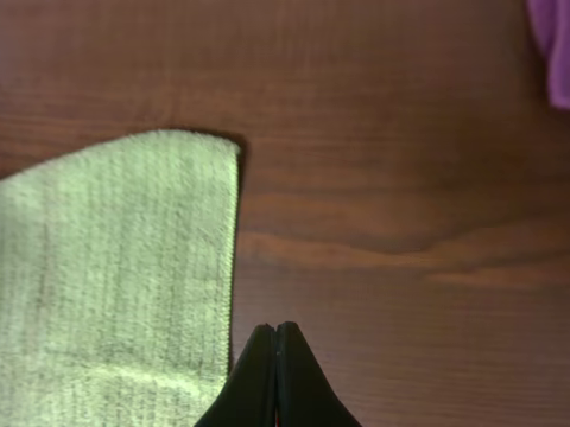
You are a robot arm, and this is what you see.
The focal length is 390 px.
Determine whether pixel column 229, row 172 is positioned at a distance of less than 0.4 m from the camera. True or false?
true
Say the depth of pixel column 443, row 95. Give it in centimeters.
approx. 24.4 cm
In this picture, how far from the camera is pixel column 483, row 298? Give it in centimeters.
approx. 22.6 cm
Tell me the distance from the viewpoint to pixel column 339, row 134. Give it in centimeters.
approx. 24.7 cm
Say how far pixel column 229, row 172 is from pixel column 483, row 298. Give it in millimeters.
approx. 169 mm
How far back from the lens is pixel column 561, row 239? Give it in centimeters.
approx. 22.6 cm
